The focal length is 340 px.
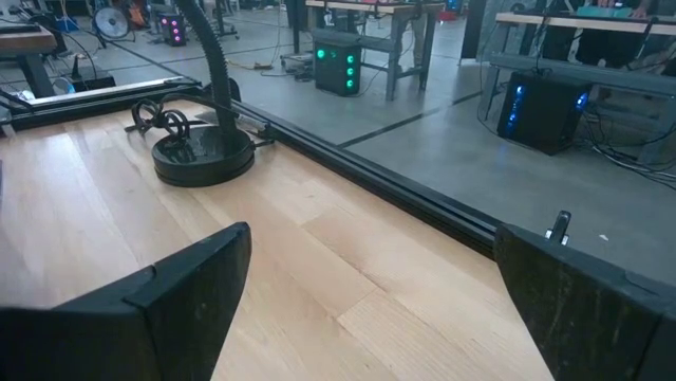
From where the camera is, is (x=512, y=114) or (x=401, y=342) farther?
(x=512, y=114)

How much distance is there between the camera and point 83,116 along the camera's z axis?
62.6 cm

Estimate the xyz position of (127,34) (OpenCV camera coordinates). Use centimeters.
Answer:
(-324.8, -242.5, 523.7)

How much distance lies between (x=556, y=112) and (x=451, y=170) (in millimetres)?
796

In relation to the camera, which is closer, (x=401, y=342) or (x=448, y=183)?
(x=401, y=342)

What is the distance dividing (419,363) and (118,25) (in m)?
6.443

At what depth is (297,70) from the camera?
408.0 cm

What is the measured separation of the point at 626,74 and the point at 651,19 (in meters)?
0.282

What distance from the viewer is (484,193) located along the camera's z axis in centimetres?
189.9

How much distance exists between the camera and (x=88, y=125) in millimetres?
596

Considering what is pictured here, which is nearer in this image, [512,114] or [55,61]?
[512,114]

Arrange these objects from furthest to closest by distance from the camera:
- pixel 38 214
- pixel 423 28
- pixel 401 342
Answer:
pixel 423 28
pixel 38 214
pixel 401 342

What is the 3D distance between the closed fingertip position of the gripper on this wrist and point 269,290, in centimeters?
19.6

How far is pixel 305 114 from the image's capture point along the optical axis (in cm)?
293.6

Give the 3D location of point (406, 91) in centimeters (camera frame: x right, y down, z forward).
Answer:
(70.9, -103.5, 354.3)

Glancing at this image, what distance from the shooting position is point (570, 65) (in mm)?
2120

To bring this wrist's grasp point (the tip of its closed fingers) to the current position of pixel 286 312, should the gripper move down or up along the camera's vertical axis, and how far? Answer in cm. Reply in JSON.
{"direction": "down", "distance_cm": 7.4}

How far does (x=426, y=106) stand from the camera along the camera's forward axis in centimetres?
312.5

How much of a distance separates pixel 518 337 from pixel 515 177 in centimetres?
204.3

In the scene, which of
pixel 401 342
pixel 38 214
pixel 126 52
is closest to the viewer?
pixel 401 342

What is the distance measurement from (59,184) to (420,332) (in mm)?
458

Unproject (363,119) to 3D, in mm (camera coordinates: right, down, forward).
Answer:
(219, -606, 2867)

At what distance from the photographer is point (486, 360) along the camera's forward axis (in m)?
0.231

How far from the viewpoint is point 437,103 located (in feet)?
10.528

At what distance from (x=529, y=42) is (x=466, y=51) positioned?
1.594m

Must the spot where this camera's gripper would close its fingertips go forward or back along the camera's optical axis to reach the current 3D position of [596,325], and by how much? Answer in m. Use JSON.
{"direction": "back", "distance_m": 0.041}

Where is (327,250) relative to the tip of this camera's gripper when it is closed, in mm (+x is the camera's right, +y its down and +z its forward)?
(-20, 37, 217)
